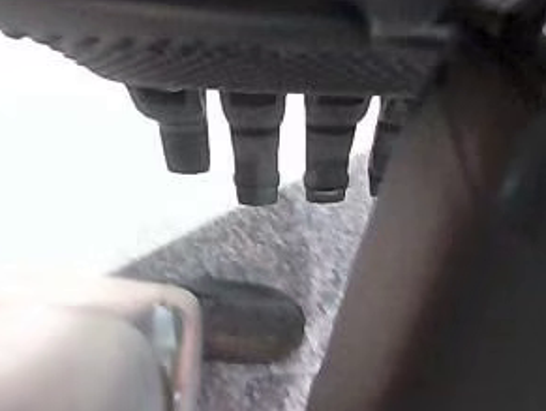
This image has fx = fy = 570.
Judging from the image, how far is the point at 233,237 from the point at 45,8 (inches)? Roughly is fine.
Straight line: 18in.
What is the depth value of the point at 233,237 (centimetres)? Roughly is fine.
Its depth is about 51cm.
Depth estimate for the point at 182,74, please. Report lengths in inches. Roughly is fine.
3in from the camera.
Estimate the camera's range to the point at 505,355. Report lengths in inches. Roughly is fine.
Approximately 3in.
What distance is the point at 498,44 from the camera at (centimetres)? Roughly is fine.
The camera is 7cm from the point at 498,44.
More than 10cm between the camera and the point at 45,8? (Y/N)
N
